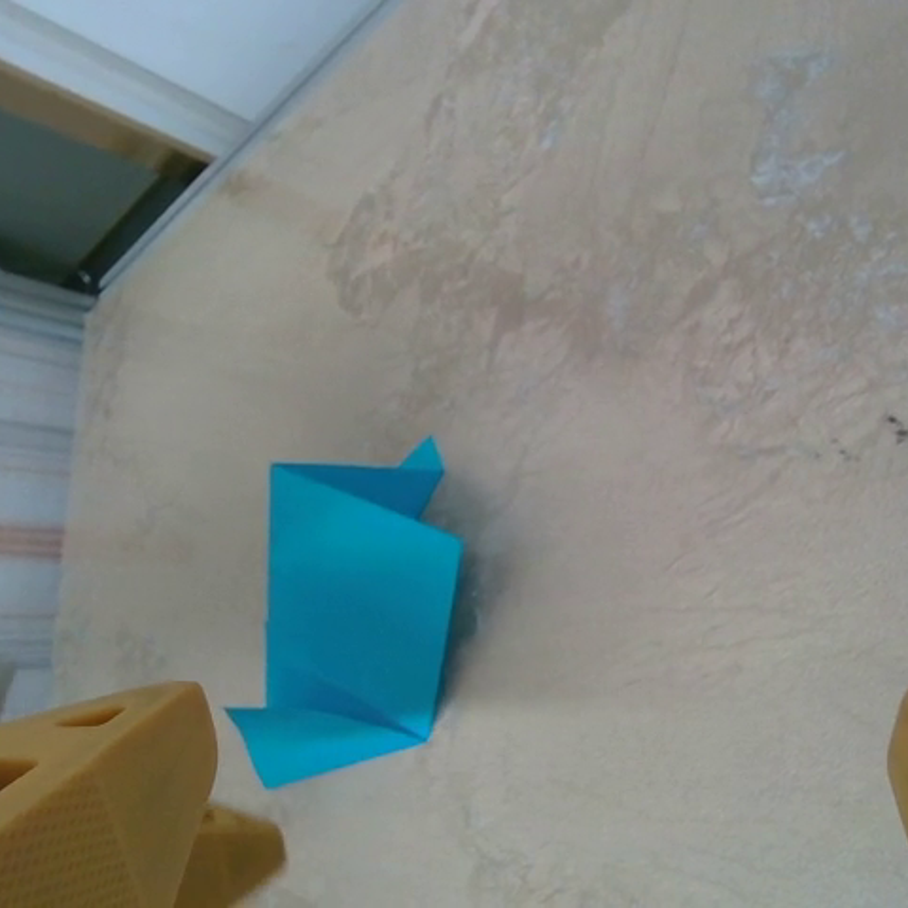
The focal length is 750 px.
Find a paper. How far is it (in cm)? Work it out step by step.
Location: (364, 577)
Endpoints: (321, 773), (373, 467)
Size in pixels = sqrt((373 - 321)^2 + (773 - 467)^2) = 310 px
Actual size: about 13.1 cm
Depth = focal length * actual size / size in pixels = 750 * 13.1 / 310 = 31.7 cm
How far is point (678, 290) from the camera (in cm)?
27.5
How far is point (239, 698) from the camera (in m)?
0.44
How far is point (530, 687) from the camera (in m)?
0.29
